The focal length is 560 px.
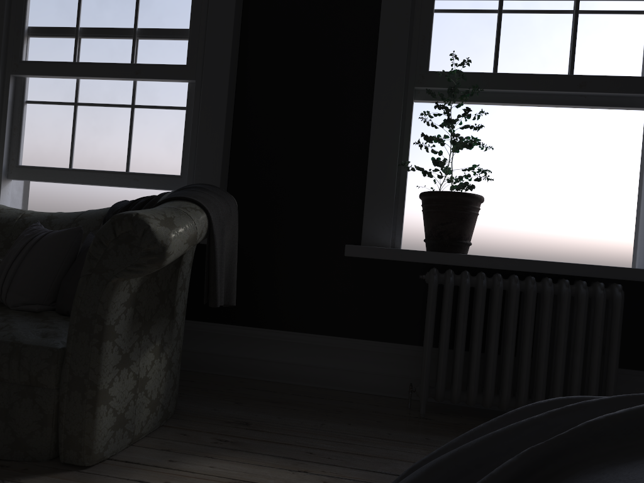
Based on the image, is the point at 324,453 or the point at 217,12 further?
the point at 217,12

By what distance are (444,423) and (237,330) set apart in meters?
1.44

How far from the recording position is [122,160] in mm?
3797

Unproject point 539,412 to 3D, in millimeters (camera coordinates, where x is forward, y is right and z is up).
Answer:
(1004, 393, -287)

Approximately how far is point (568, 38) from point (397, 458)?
2557 mm

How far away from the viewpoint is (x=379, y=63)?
339 cm

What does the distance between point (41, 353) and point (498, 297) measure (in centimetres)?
220

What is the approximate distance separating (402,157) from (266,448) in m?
1.88

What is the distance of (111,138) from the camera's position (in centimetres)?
381

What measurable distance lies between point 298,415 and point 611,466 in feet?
7.59

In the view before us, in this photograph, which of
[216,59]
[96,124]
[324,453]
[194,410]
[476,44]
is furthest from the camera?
[96,124]

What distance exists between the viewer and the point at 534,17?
3288 mm

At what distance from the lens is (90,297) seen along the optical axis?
202 centimetres

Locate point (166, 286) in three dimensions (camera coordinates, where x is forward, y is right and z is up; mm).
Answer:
(2424, -674, -147)

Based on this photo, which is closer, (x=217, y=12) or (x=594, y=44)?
(x=594, y=44)

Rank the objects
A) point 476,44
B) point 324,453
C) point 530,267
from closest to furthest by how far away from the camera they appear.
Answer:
point 324,453 < point 530,267 < point 476,44

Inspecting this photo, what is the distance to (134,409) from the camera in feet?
7.39

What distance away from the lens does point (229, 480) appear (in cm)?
203

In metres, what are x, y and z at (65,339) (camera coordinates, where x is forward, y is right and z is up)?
(2.15, -0.99, -0.34)

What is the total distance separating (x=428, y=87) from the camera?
3365 mm

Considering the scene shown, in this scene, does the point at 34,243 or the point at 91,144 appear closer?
the point at 34,243

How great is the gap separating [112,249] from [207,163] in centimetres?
167

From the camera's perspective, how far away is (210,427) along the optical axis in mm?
2583
